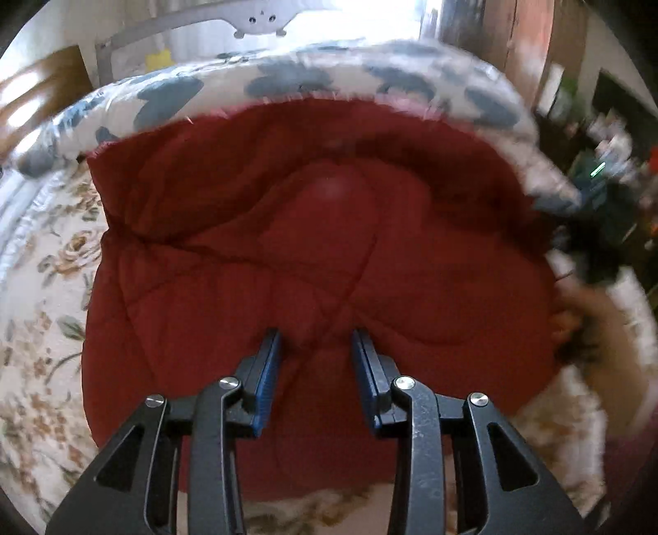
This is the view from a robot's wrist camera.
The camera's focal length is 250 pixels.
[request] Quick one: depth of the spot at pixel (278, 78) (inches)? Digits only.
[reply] 20.3
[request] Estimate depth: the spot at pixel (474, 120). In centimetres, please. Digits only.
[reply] 63.3
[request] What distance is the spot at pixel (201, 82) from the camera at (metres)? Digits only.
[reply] 0.489
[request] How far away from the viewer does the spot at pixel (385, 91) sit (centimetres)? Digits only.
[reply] 56.0
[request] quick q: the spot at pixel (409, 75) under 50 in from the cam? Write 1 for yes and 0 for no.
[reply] 1
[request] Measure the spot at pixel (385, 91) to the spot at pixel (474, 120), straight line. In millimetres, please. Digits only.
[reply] 357
